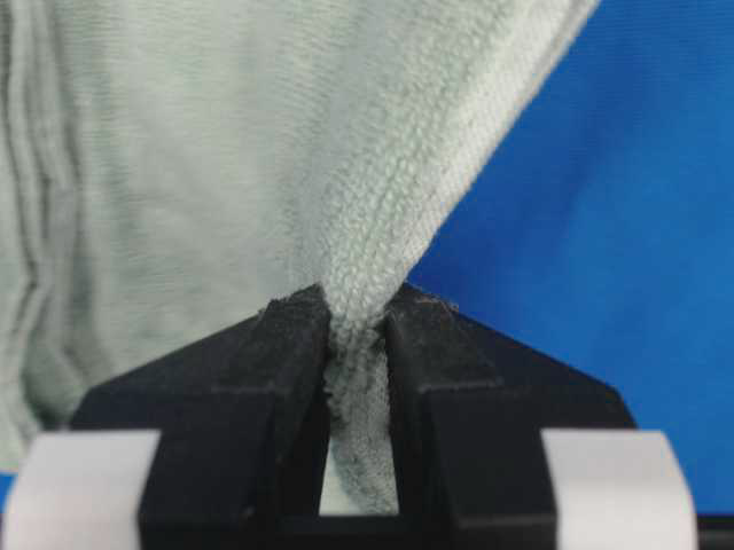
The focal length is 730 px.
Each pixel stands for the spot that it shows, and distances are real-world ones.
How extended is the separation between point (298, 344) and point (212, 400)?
0.02 meters

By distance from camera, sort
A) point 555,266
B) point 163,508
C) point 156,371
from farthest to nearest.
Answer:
point 555,266
point 156,371
point 163,508

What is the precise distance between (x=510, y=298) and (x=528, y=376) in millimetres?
130

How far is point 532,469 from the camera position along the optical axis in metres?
0.08

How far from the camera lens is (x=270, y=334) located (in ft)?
0.38

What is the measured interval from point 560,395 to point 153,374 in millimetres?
54

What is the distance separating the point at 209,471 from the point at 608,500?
4.0 cm

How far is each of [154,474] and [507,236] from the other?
15.8 cm

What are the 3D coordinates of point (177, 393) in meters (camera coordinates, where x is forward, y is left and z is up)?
(0.093, 0.022, -0.016)

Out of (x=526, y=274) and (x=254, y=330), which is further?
(x=526, y=274)

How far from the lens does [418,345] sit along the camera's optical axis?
0.11 metres

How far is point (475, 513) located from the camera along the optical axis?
7.2 centimetres

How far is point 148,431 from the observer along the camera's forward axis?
84 mm

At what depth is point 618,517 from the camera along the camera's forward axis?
0.07m

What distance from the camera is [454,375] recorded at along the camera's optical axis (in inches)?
3.90

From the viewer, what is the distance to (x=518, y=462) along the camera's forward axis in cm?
7.8

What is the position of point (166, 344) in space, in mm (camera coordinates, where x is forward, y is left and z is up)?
(243, 62, -25)

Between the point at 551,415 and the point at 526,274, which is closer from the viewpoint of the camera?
the point at 551,415

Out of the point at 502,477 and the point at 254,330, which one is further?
the point at 254,330

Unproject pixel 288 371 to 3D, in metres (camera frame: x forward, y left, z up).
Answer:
(0.100, 0.009, -0.014)

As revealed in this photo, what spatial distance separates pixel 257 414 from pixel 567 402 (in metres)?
0.04

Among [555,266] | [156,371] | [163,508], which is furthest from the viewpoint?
[555,266]

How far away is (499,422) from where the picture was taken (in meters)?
0.09
